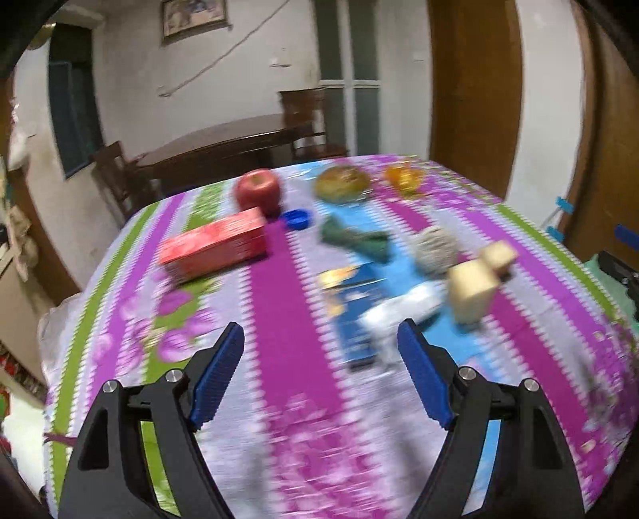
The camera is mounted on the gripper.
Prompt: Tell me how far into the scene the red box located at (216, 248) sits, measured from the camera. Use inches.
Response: 10.4 in or so.

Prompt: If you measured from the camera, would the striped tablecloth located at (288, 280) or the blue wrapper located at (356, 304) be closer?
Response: It's the blue wrapper.

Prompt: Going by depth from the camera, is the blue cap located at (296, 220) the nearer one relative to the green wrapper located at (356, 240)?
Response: No.

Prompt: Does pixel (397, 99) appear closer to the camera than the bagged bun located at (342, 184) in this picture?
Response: No.

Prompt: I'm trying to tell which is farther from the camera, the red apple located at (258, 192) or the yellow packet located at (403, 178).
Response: The yellow packet lies farther out.

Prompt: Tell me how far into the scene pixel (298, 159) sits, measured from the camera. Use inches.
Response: It's 76.4 in away.

